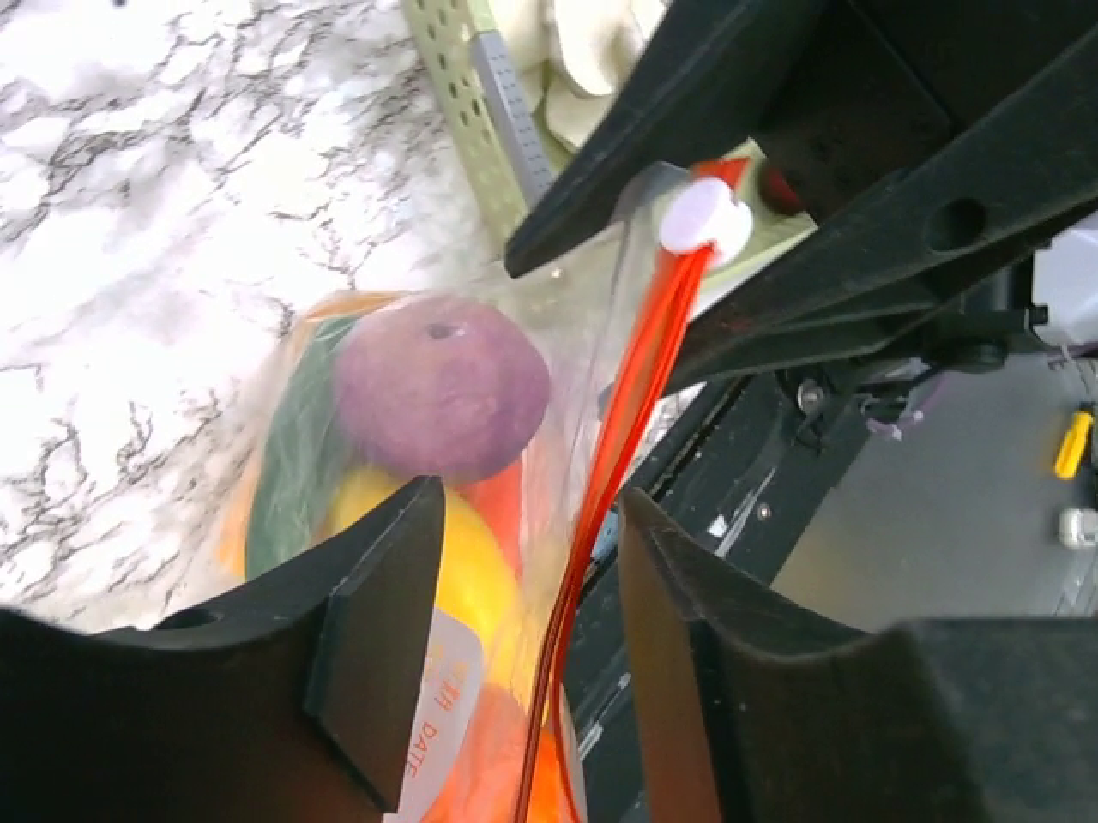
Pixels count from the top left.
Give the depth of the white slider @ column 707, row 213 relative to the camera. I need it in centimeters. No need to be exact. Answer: 12 centimeters
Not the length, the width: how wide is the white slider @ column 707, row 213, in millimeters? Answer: 15 millimeters
